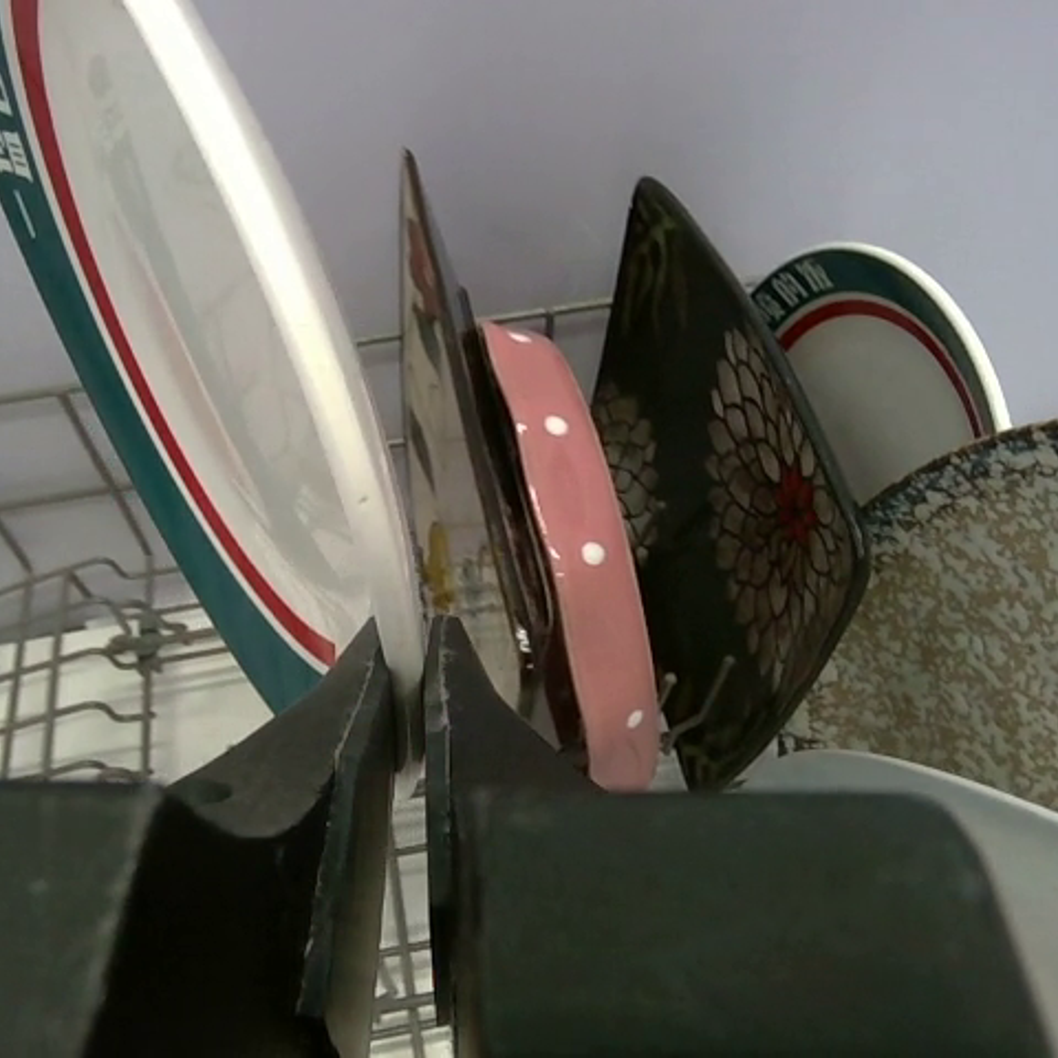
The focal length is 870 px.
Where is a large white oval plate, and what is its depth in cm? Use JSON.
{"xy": [148, 203], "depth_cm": 19.1}
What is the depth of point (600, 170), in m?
0.345
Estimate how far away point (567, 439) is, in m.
0.255
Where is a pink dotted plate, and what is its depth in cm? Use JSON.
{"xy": [560, 450], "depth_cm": 25.3}
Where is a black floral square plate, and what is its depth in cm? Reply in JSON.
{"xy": [730, 490], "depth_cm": 33.2}
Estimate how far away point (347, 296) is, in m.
0.367
